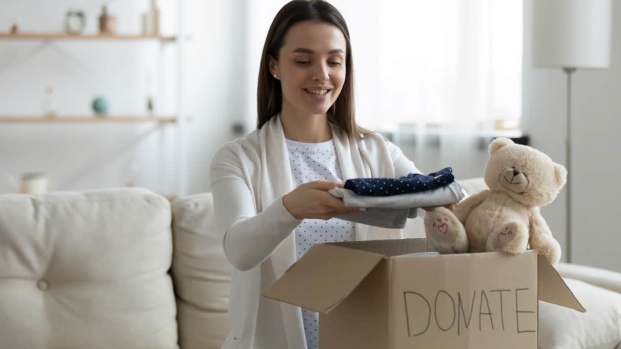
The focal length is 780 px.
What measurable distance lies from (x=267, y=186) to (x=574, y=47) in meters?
1.76

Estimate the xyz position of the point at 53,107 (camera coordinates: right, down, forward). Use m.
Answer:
(-1.60, -0.41, 4.83)

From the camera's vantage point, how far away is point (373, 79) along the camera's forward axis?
4.19 metres

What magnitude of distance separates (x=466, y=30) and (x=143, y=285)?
7.34 feet

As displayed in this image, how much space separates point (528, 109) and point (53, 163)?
3087 mm

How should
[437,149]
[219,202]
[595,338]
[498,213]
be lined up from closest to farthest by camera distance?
[498,213], [219,202], [595,338], [437,149]

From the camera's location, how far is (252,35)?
16.7ft

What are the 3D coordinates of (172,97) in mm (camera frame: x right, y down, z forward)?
(-931, -519, 5248)

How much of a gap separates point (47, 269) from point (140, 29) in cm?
357

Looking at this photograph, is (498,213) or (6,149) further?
(6,149)

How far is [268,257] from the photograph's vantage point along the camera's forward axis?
4.24 ft

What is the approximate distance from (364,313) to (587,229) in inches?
99.7

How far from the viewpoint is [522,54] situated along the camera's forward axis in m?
3.55

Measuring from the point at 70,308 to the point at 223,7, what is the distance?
153 inches

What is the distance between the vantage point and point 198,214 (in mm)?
1960

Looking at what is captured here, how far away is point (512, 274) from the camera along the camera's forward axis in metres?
0.95

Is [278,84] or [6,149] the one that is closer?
[278,84]

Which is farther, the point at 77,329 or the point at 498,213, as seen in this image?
the point at 77,329

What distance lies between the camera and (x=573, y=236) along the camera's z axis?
332 centimetres

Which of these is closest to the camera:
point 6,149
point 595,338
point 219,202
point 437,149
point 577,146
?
point 219,202

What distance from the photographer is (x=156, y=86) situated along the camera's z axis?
5187 mm

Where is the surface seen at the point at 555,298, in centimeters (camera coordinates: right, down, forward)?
(34, 17, 105)

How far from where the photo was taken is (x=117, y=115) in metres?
5.16
